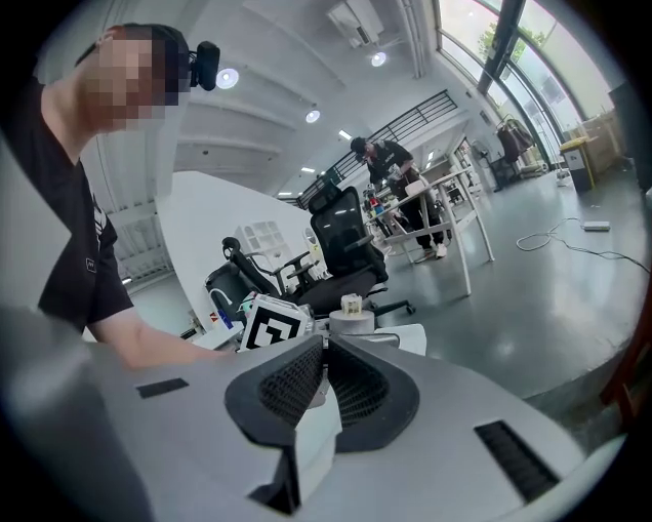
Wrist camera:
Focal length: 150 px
From the camera's viewpoint, the closer of the bottle seen at [351, 311] and the spot at pixel [327, 163] is the bottle seen at [351, 311].
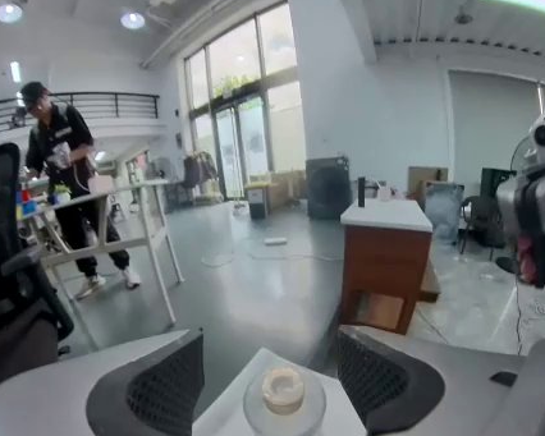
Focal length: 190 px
From the camera's viewpoint, the closer of the spot at pixel [215, 228] and the spot at pixel [126, 288] is the spot at pixel [126, 288].
